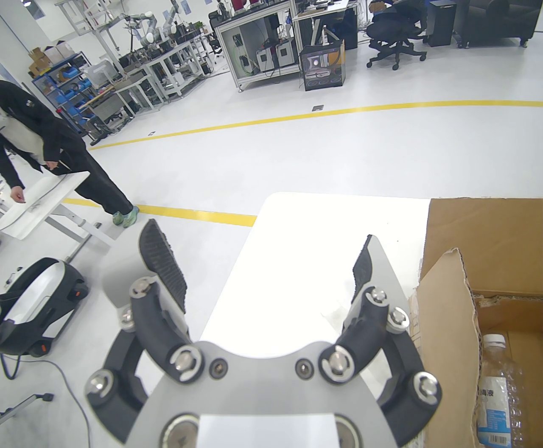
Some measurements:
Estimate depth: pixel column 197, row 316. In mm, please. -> 1164 mm
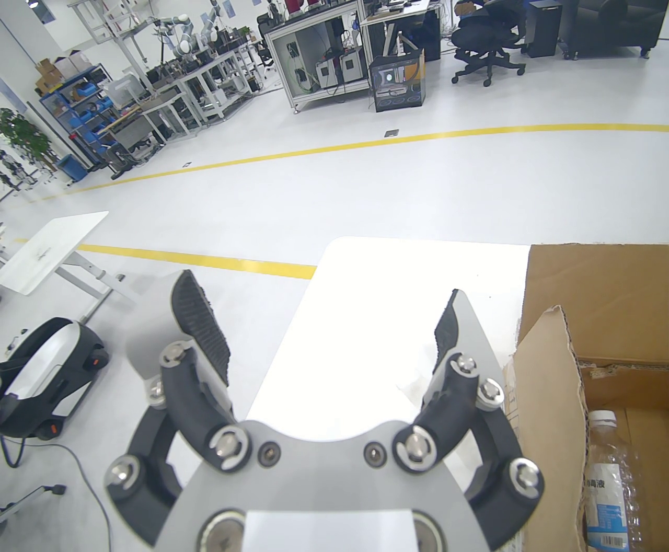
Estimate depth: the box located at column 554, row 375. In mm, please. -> 177 mm
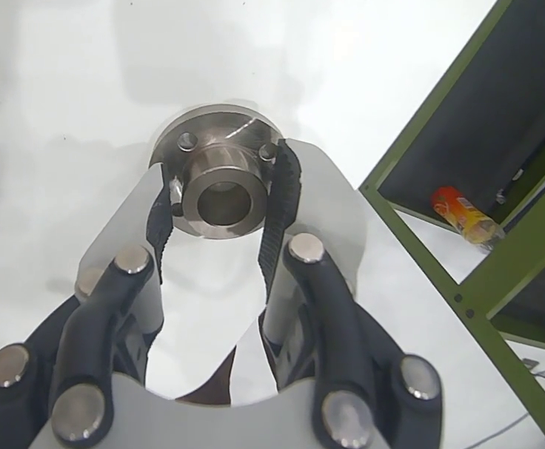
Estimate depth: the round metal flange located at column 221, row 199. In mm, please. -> 110 mm
